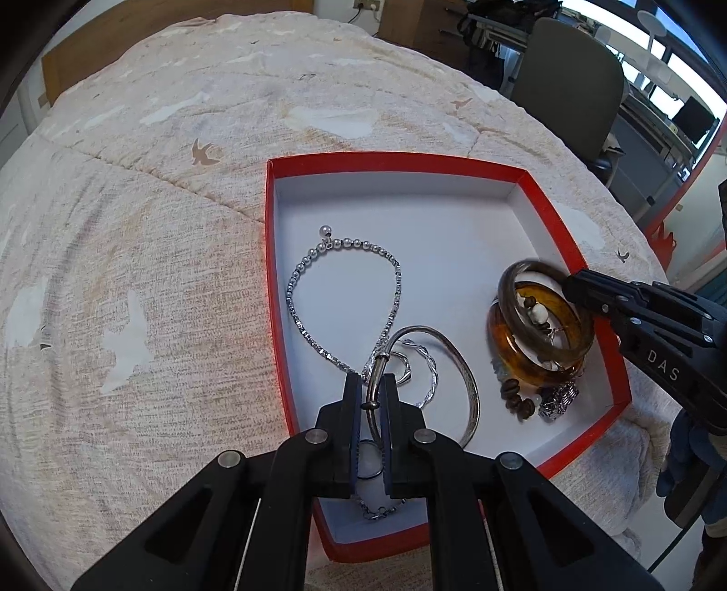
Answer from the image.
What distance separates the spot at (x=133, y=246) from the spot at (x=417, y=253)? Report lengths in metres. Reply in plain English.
The spot at (x=133, y=246) and the spot at (x=417, y=253) are 0.198 m apart.
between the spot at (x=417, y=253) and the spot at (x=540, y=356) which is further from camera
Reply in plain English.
When the spot at (x=417, y=253) and the spot at (x=540, y=356) are compared by camera distance, the farther is the spot at (x=417, y=253).
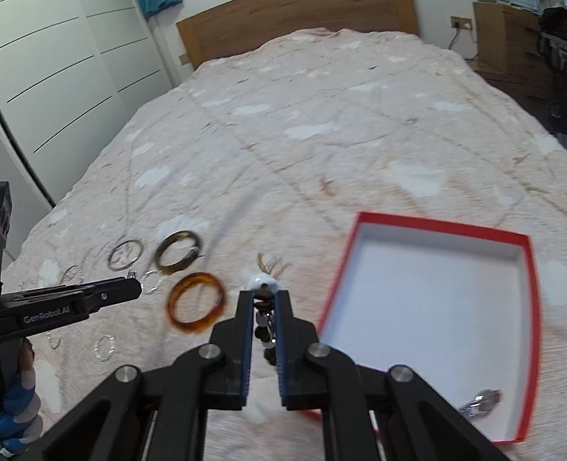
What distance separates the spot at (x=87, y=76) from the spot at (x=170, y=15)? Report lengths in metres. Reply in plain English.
The spot at (x=87, y=76) and the spot at (x=170, y=15) are 0.847 m apart.
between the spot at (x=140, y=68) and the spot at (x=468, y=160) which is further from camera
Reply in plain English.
When the spot at (x=140, y=68) and the spot at (x=468, y=160) are compared by camera distance, the farther is the spot at (x=140, y=68).
